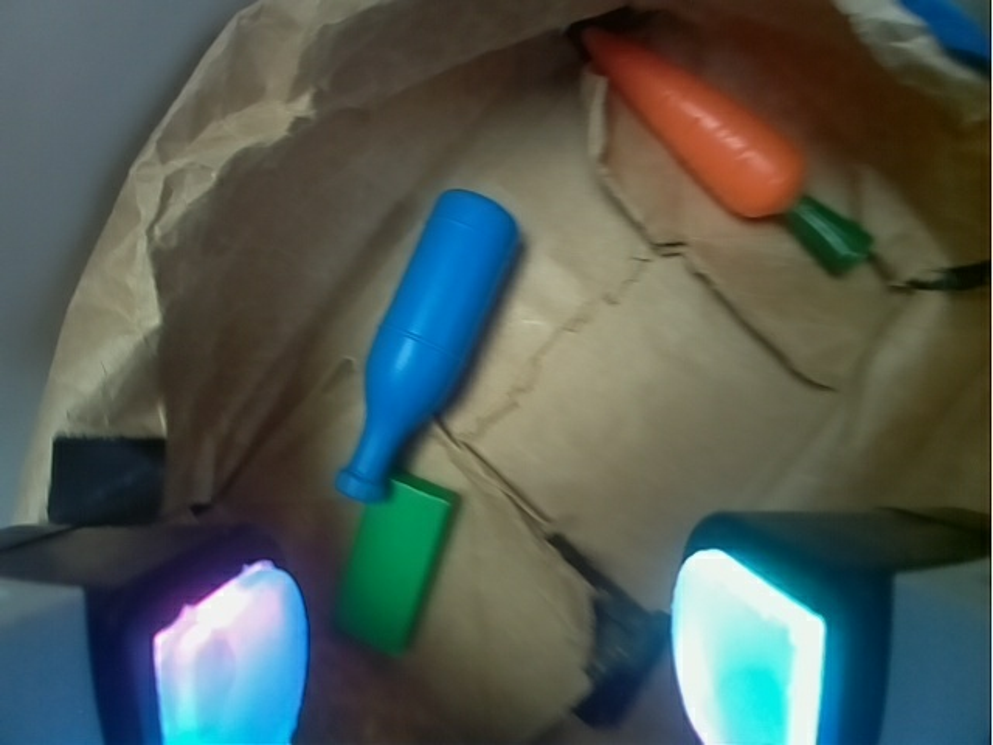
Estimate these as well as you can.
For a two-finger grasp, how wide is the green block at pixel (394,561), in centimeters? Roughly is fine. About 3 centimeters.
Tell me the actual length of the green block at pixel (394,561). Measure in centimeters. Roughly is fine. About 6 centimeters, I think.
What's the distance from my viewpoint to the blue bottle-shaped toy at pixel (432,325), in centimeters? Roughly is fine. I'd say 17 centimeters.
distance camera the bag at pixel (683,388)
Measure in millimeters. Depth: 189 millimeters.
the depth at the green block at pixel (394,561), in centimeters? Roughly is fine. Maybe 18 centimeters.
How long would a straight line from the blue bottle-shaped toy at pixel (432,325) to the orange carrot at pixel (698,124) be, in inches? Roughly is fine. Around 5 inches.
